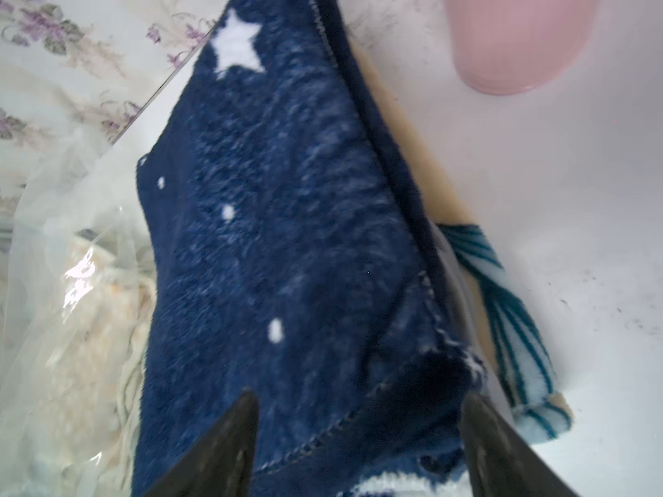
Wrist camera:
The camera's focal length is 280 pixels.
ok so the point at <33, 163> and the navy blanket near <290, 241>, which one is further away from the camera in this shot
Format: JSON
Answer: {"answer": "point at <33, 163>"}
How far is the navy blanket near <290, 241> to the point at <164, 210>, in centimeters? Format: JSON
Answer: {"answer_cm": 16.3}
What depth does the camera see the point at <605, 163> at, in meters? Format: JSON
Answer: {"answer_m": 0.165}
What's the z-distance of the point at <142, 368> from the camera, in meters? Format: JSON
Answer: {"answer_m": 0.342}
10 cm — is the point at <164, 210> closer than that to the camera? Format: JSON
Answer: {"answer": false}
